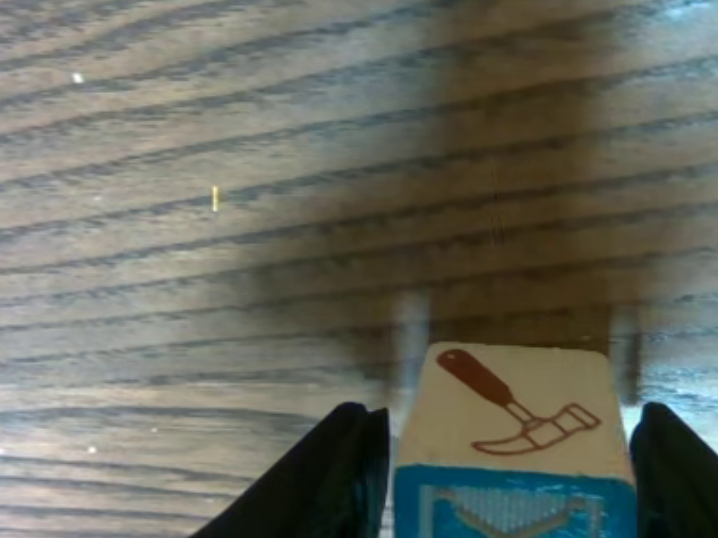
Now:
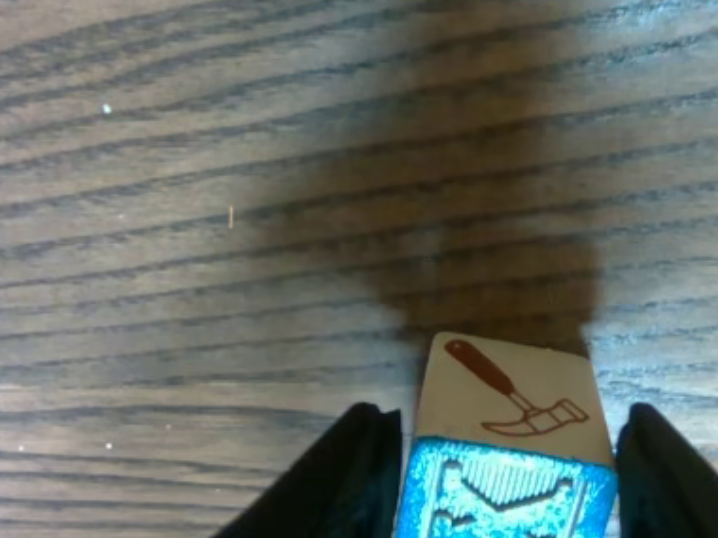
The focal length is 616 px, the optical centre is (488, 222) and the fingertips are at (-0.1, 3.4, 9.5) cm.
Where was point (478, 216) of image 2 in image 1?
[490, 195]
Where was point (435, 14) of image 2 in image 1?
out of view
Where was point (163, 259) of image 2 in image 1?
[143, 246]
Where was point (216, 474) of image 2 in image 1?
[206, 482]
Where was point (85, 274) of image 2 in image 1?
[62, 262]
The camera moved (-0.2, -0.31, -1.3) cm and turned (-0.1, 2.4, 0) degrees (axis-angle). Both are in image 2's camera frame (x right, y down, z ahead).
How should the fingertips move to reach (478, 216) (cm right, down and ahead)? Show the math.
In image 1: (490, 195)
Lens distortion: small
With the camera's turn undone = (490, 195) rotated by (0.1, -2.4, 0) degrees = (464, 194)
Disparity in y = 194 - 216 = -22 px
Pixels from centre = 194 - 222 = -28 px
Depth = (focal length * move down - pixels from centre * move ahead) / disparity = (616 * (-0.31) - (-28) * (-1.3)) / (-22) = (-190.96 - 36.4) / (-22) = -227.36 / (-22) = 10.3 cm
Right of the camera = (x - centre x) * depth / focal length = (478 - 488) * 10.3 / 616 = -0.2 cm
Down from the camera = (y - centre y) * depth / focal length = (216 - 222) * 10.3 / 616 = -0.1 cm
From the fingertips = (right, down, depth) - fingertips = (-0.2, -0.1, 10.3) - (-0.1, 3.4, 9.5) = (-0.1, -3.5, 0.8) cm
Would the fingertips close on that exact spot? no
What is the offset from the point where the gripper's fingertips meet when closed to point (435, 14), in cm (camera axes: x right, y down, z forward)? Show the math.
In image 1: out of view, so can't triangulate
Depth: about 9.8 cm
Right of the camera = (x - centre x) * depth / focal length = (435 - 488) * 9.8 / 616 = -0.8 cm
Down from the camera = (y - centre y) * depth / focal length = (14 - 222) * 9.8 / 616 = -3.3 cm
From the fingertips = (right, down, depth) - fingertips = (-0.8, -3.3, 9.8) - (-0.1, 3.4, 9.5) = (-0.7, -6.7, 0.3) cm
Would the fingertips close on that exact spot? no
